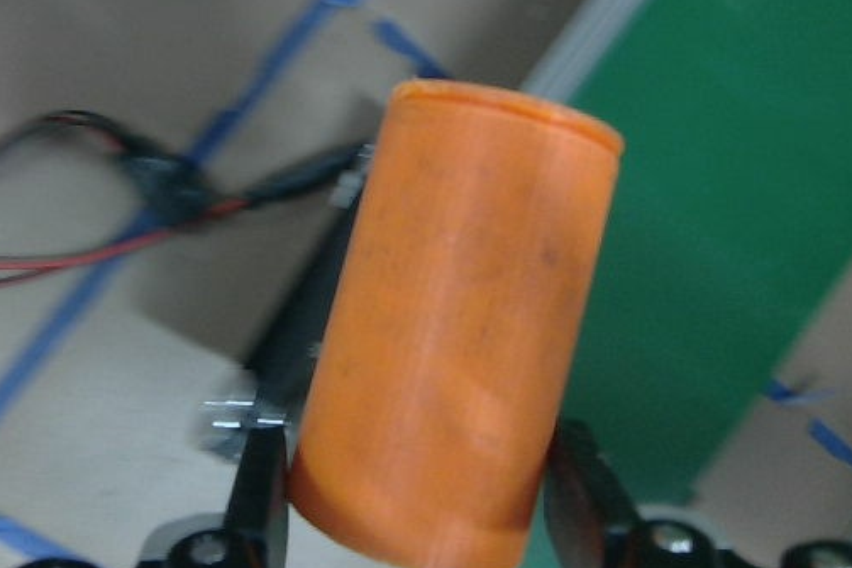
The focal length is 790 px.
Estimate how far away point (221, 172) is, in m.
0.309
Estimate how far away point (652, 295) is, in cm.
28.8
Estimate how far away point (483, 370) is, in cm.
13.3
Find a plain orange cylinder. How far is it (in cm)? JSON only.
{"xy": [459, 285], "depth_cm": 13.4}
